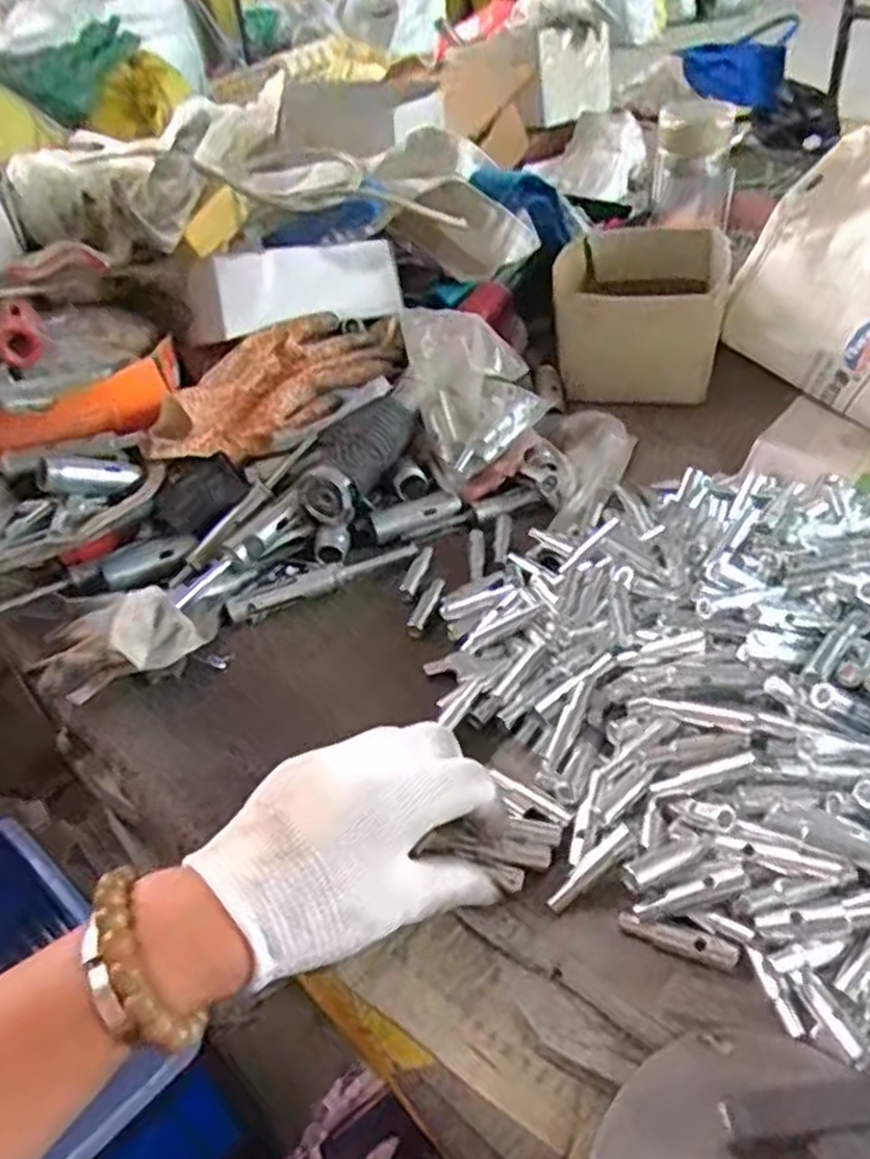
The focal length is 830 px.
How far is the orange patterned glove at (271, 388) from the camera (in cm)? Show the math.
Endpoints: (159, 460), (390, 318)
Actual span ≈ 21.2 cm
Apparent span = √((390 - 159)² + (460 - 318)²) = 271 px
Depth = focal length × actual span / apparent span = 830 × 21.2 / 271 = 64.9 cm
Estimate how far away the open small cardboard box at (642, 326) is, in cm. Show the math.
Endpoints: (552, 293), (728, 293)
Actual span ≈ 16.3 cm
Apparent span = 728 - 552 = 176 px
Depth = focal length × actual span / apparent span = 830 × 16.3 / 176 = 76.9 cm
